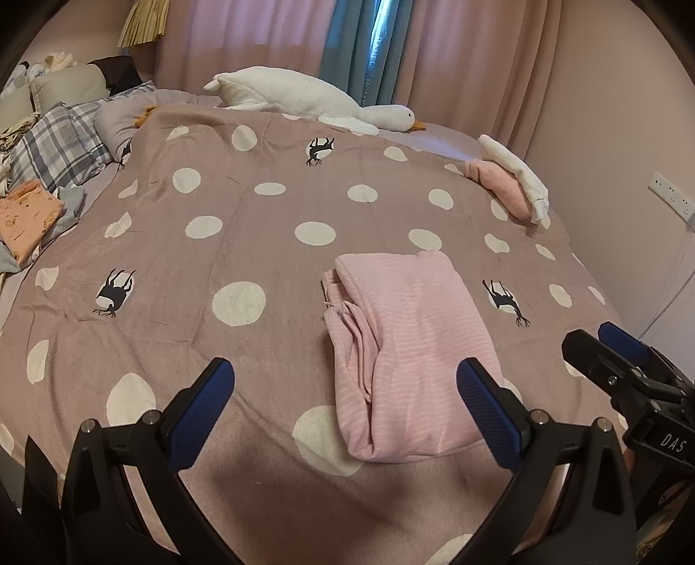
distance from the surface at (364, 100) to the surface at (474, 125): 63.3 cm
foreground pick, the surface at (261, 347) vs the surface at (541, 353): the surface at (261, 347)
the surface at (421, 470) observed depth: 18.9 cm
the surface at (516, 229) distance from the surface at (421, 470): 65.8 cm
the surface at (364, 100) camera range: 113.9 cm
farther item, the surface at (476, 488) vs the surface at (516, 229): the surface at (516, 229)
